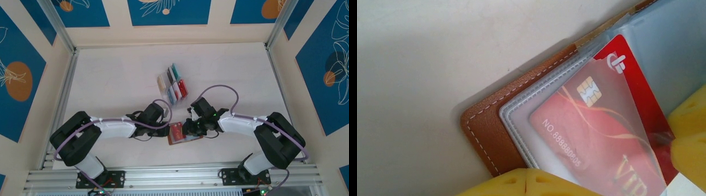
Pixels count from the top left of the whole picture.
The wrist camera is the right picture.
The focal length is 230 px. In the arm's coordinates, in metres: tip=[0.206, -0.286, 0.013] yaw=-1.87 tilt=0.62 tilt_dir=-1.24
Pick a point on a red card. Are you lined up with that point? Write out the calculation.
Red card: pixel (596, 125)
Spot straight below the gripper: (524, 178)
Offset right in the picture: about 0.030 m
Offset up in the picture: about 0.021 m
Picture right, in the arm's axes = (cos(yaw), sin(yaw)) = (cos(-1.87), sin(-1.87)) = (-0.295, -0.956)
Picture up, in the arm's axes = (-sin(yaw), cos(yaw)) = (0.956, -0.295)
Move = offset right * picture right + offset up * picture up = 0.030 * (-0.295, -0.956) + 0.021 * (0.956, -0.295) = (0.011, -0.035) m
Goal = tip + move = (0.206, -0.286) + (0.011, -0.035) = (0.217, -0.321) m
Distance to move = sqrt(0.011^2 + (-0.035)^2) = 0.037 m
Lined up (within 0.02 m)? 0.037 >= 0.02, so no
